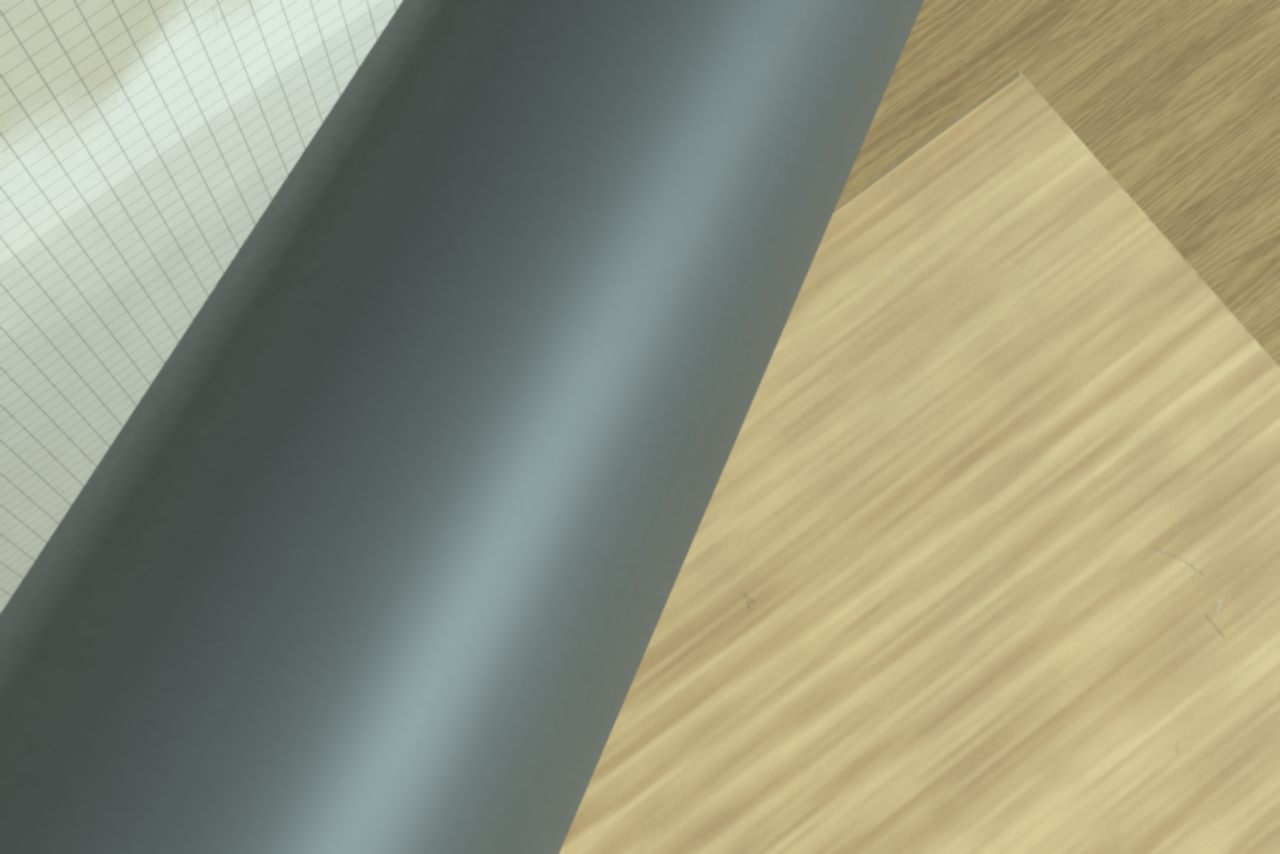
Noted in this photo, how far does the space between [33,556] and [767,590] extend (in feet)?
1.80

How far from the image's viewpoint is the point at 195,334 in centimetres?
20.6

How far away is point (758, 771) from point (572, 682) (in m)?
0.45

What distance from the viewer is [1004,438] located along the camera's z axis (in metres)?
0.65

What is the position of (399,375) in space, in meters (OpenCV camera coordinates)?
(-0.020, -0.004, 0.192)

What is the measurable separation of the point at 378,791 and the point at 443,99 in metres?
0.07

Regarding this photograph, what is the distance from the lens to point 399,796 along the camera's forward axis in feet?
0.57

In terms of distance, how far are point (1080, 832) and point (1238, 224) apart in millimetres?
907

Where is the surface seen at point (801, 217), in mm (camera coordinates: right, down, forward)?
(17, -21, 232)

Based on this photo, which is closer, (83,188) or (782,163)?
(782,163)

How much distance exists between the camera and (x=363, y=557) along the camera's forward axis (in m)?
0.18

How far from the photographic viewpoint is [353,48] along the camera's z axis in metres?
0.86

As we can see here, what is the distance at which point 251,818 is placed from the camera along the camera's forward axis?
0.543ft

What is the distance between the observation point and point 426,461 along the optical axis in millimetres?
187

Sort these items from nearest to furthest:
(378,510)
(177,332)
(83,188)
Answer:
(378,510)
(83,188)
(177,332)

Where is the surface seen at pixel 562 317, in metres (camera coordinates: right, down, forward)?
(-0.007, -0.010, 0.200)

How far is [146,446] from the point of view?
0.19m

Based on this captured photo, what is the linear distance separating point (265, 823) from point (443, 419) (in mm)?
39

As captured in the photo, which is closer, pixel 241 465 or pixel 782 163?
pixel 241 465

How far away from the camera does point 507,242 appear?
0.20 m

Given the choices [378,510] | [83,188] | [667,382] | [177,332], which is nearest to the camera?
[378,510]

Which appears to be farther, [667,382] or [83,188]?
[83,188]
